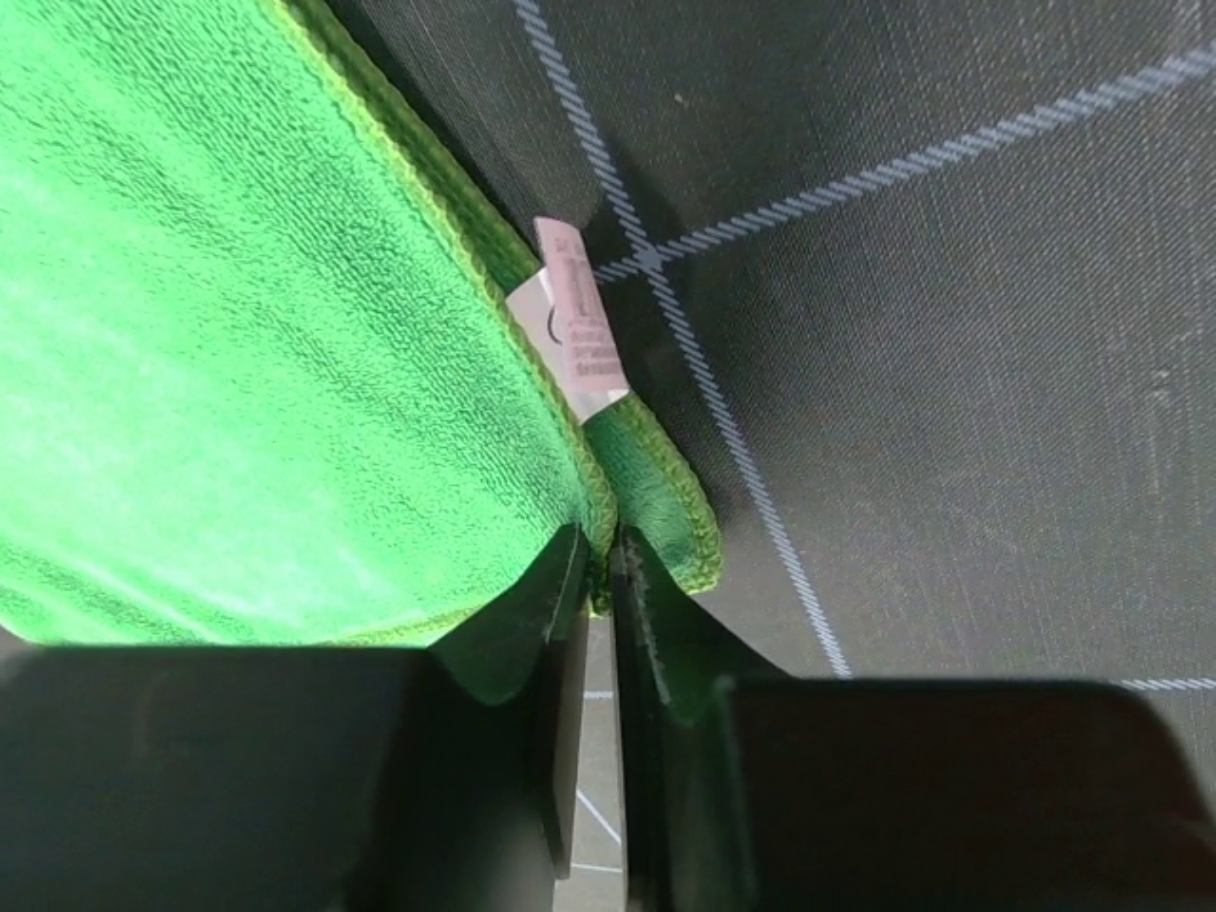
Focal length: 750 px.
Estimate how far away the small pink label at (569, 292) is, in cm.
12.5
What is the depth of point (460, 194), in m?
0.12
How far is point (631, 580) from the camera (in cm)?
11.7
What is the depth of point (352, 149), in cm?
11.6
